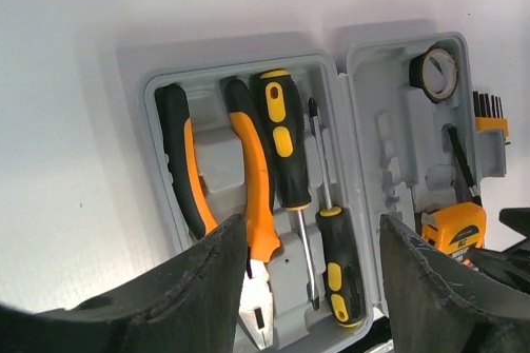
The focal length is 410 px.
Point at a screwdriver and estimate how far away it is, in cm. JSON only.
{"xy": [344, 276], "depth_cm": 27.2}
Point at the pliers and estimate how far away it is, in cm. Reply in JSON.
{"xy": [255, 311], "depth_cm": 24.4}
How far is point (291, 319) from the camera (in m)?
0.271
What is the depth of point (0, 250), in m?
0.191
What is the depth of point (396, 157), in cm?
30.3
